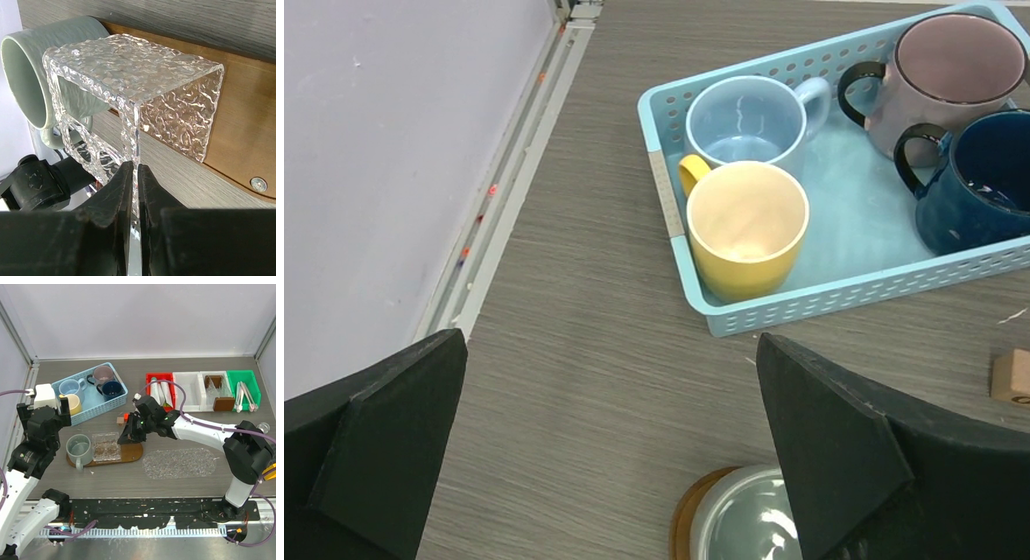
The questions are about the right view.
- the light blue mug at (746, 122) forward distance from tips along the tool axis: 297 mm
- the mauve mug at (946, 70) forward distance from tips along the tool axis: 281 mm
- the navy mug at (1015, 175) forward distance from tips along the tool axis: 222 mm
